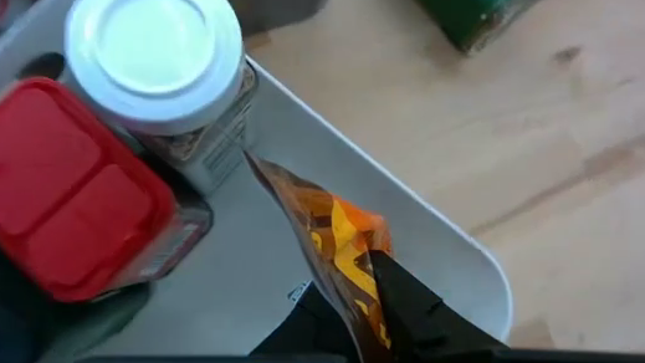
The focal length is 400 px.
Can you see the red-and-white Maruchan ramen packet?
nope
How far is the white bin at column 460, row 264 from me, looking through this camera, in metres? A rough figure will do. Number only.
0.15
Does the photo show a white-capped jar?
yep
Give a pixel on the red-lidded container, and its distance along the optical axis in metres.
column 56, row 189, 0.12 meters
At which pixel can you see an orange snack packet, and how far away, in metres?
column 342, row 251, 0.09 meters
